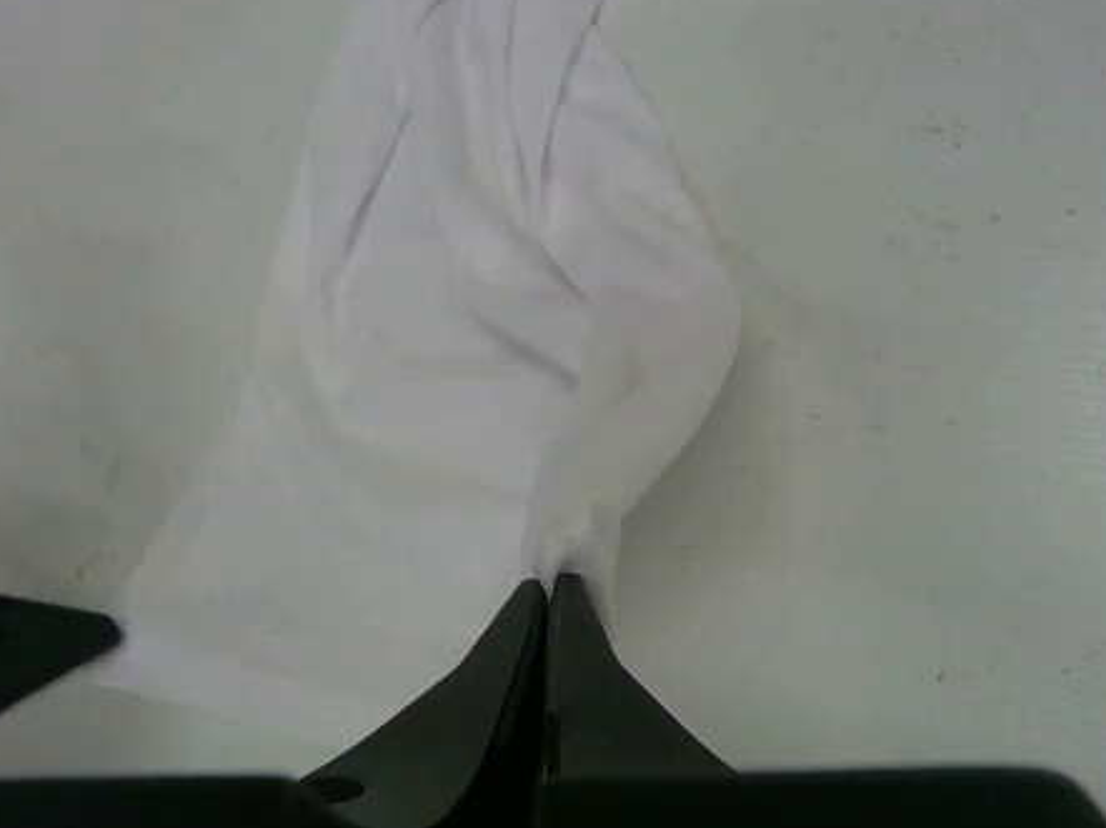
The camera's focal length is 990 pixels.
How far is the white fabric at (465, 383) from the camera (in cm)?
35.7
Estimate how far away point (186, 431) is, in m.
0.43
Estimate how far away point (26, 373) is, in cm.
49.5
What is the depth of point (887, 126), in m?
0.29
